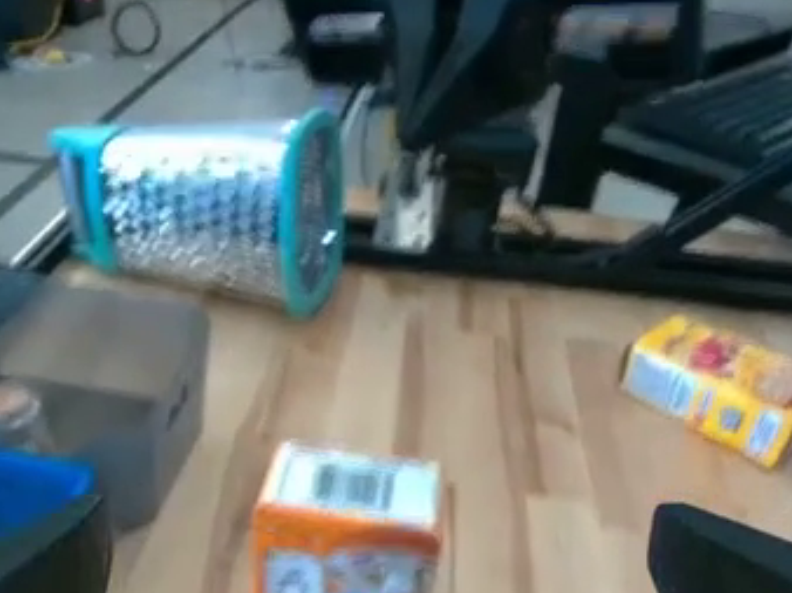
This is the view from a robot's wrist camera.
Straight-line range from the fingertips to the small orange snack box at 347,507: 0.178 m.
